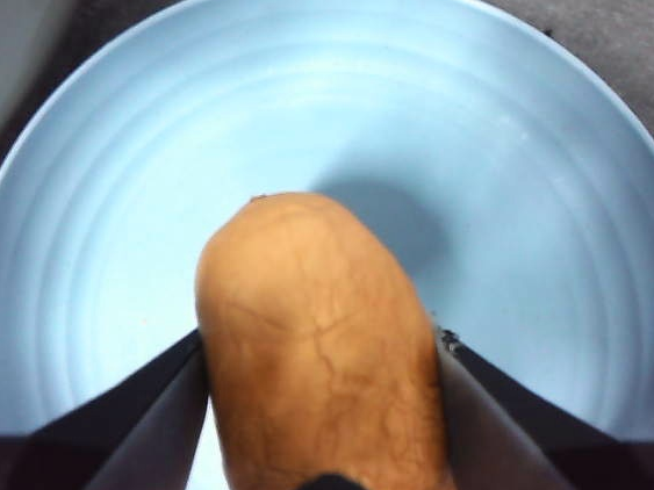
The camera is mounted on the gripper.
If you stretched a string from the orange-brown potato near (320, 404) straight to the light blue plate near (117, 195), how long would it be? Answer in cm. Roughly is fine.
10
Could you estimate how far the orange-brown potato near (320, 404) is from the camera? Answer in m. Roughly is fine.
0.09
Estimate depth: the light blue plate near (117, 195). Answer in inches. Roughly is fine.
6
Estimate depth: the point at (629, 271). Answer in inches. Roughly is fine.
6
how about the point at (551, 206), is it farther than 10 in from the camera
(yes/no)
no
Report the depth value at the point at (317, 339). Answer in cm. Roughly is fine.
10
